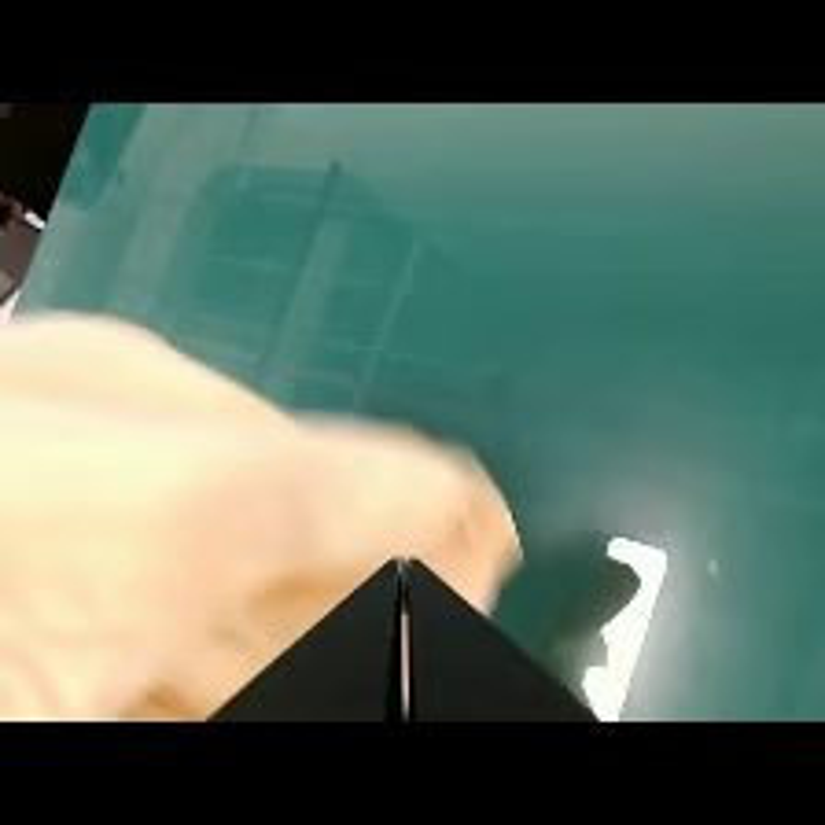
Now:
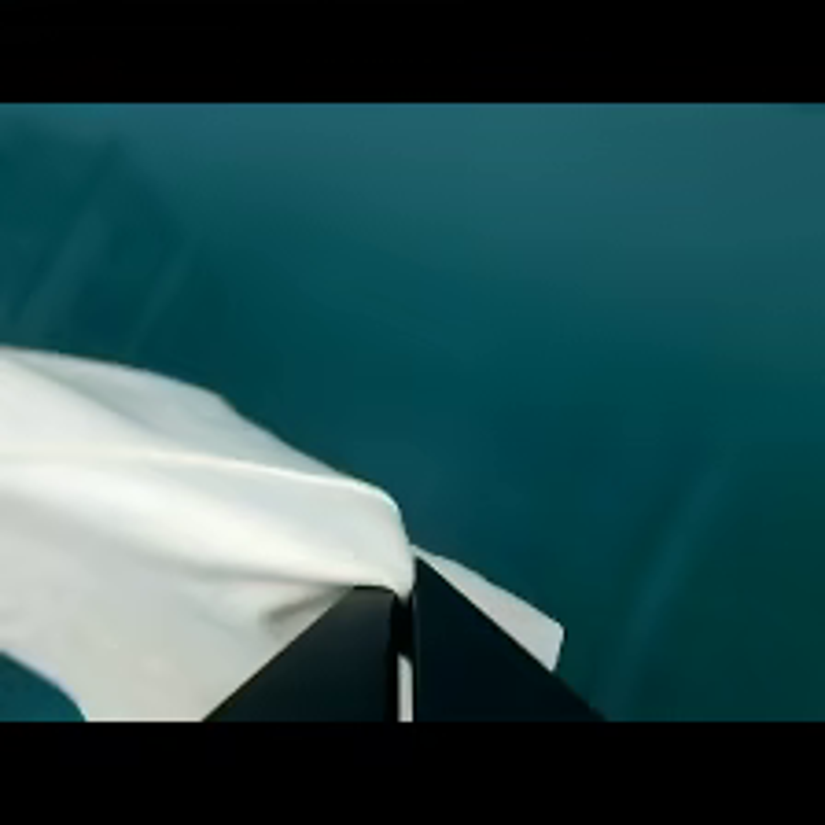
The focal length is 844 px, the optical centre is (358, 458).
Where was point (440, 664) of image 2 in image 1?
on the gripper
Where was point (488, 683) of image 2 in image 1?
on the gripper
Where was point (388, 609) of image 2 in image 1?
on the gripper
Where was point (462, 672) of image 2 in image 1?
on the gripper
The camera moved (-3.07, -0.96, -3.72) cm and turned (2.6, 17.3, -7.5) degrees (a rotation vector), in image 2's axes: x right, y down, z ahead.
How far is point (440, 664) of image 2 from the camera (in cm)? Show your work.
In image 1: it moves with the camera, so can't triangulate
Depth ≈ 12.0 cm
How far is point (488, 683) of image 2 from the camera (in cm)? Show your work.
In image 1: it moves with the camera, so can't triangulate
Depth ≈ 11.2 cm
